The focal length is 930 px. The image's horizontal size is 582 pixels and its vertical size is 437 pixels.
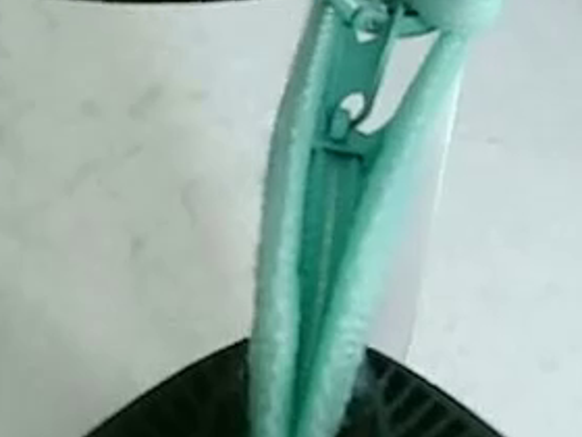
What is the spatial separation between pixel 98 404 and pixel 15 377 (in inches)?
1.03

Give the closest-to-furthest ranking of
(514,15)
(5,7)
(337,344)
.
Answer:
(337,344)
(5,7)
(514,15)

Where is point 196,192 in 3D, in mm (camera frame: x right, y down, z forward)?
(-34, -9, 339)

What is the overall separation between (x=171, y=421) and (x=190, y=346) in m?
0.20

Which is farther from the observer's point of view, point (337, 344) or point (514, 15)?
point (514, 15)

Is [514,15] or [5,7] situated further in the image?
[514,15]

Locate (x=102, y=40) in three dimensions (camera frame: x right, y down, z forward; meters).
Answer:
(-0.068, -0.064, 0.344)

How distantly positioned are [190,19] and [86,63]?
4.8cm

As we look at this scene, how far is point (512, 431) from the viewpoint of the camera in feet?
1.20

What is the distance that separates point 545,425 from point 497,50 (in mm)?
177

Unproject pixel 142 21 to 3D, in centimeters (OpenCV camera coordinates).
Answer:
(-5.5, -7.3, 35.4)

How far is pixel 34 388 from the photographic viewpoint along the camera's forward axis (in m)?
0.29

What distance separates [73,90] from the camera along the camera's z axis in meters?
0.33

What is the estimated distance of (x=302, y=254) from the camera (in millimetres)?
135

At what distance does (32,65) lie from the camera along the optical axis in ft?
1.07

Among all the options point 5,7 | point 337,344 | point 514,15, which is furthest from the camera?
point 514,15

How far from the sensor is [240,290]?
13.09 inches

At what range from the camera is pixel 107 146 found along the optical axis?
1.079ft

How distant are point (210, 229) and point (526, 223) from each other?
153 mm

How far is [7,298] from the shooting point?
29.6 cm

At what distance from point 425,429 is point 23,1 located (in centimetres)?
26.6

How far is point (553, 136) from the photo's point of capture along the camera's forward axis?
17.30 inches
